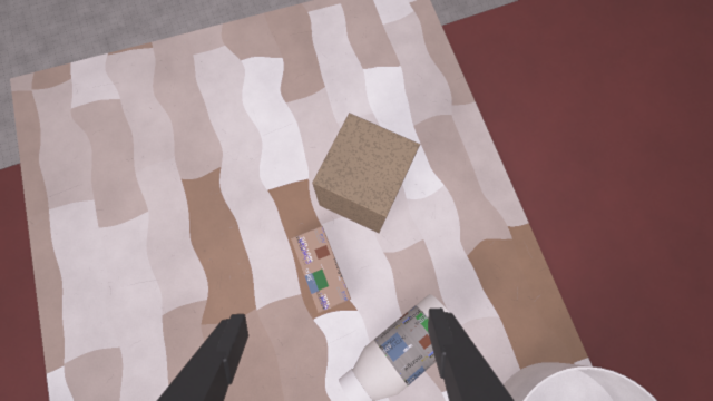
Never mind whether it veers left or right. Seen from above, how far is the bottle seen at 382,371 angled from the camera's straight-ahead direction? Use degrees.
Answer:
48
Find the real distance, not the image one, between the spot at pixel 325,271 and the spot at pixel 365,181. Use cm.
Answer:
9.5
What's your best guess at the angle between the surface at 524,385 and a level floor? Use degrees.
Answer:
85
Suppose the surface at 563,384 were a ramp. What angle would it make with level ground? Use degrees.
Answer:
0
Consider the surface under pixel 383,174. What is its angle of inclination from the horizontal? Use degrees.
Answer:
0
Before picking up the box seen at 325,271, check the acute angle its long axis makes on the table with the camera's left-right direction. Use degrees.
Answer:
68
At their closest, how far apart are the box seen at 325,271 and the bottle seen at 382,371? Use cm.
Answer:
3.7
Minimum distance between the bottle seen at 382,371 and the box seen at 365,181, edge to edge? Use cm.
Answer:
6.7
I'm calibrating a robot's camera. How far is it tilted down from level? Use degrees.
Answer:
76
